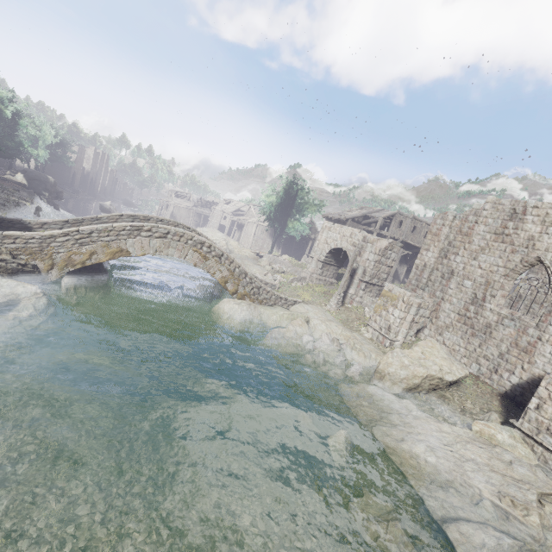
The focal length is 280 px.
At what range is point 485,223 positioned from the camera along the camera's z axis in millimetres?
16219

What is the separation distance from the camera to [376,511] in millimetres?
7445

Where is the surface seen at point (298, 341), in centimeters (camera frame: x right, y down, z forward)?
(136, 388, 1645)

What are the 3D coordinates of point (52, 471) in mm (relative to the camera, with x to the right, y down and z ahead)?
(-5262, 4592, 6488)

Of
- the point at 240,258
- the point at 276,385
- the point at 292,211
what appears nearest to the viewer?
the point at 276,385

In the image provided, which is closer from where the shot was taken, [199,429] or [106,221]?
[199,429]

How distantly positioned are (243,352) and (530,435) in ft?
40.3

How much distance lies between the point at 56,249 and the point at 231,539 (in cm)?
1402

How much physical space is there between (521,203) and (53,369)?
22.6m

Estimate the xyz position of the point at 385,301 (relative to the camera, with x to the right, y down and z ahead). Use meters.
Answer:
(7.14, 1.67, 18.06)

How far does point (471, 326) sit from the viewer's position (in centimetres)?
1582

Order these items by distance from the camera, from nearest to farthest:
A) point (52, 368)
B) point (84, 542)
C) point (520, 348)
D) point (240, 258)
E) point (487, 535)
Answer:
point (84, 542) → point (487, 535) → point (52, 368) → point (520, 348) → point (240, 258)

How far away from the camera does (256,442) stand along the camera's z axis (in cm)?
909

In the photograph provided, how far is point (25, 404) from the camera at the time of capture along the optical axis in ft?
25.8

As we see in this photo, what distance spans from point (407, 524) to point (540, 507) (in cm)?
382

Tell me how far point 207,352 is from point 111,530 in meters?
8.01

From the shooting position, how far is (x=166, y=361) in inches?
473

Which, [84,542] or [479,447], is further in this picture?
[479,447]

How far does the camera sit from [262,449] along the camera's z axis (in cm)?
885

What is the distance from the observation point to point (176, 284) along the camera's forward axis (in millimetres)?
22312

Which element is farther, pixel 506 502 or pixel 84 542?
pixel 506 502

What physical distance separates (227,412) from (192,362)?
3294 millimetres

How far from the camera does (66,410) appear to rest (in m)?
8.16
